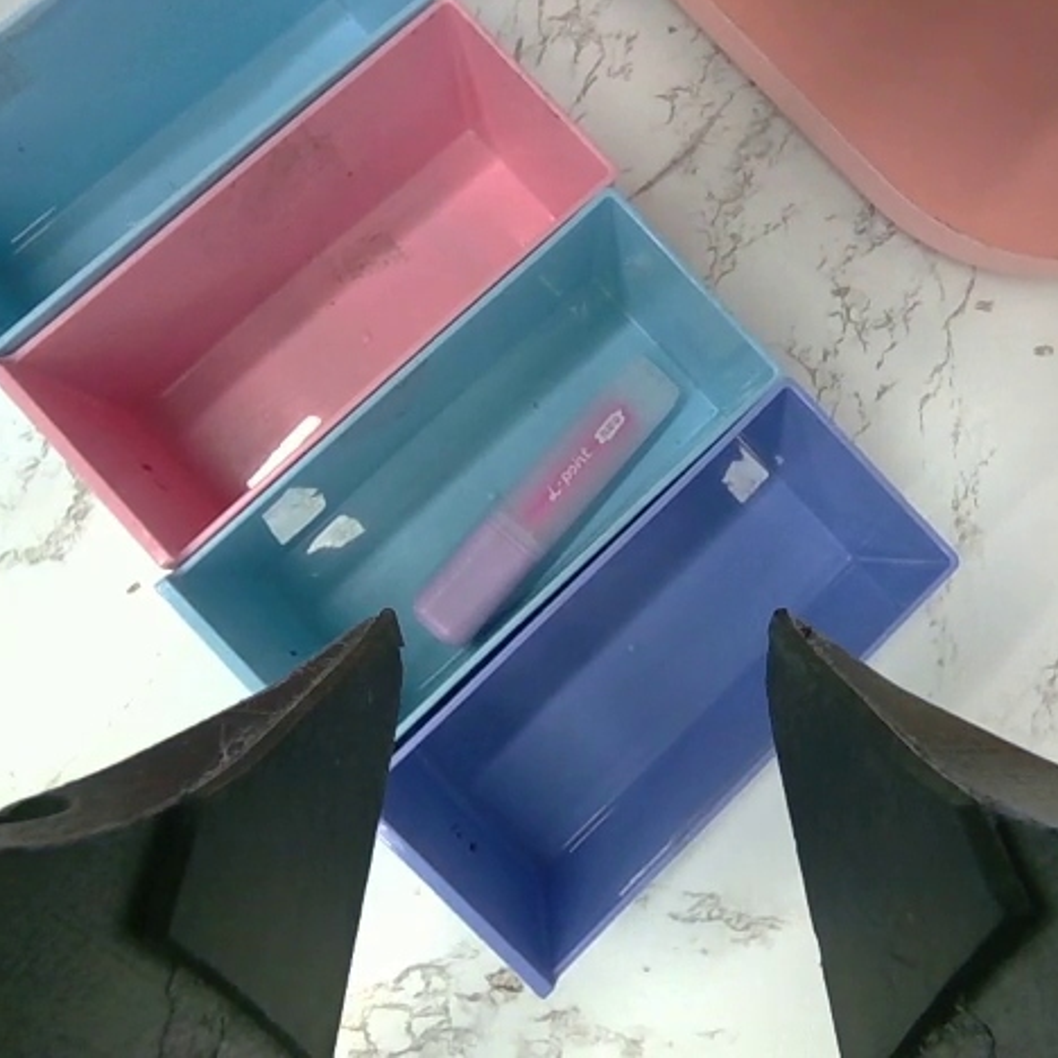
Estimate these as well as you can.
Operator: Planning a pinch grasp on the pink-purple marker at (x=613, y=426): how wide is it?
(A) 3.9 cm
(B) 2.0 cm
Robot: (B) 2.0 cm
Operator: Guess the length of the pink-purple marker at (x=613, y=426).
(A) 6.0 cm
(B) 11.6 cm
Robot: (B) 11.6 cm
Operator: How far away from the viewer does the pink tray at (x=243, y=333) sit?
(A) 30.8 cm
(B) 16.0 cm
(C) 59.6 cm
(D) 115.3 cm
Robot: (A) 30.8 cm
